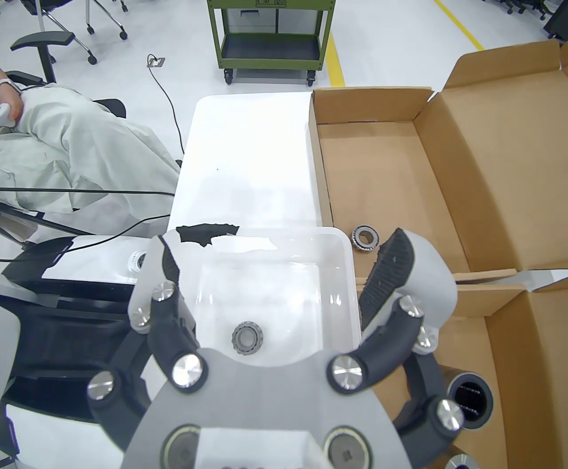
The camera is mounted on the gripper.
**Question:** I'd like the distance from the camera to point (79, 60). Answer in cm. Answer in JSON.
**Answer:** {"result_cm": 154.5}

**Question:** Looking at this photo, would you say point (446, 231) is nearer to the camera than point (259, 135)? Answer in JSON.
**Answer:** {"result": true}

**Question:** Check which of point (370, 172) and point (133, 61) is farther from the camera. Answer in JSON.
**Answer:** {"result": "point (133, 61)"}

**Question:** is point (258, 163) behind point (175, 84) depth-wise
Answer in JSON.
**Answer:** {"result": false}

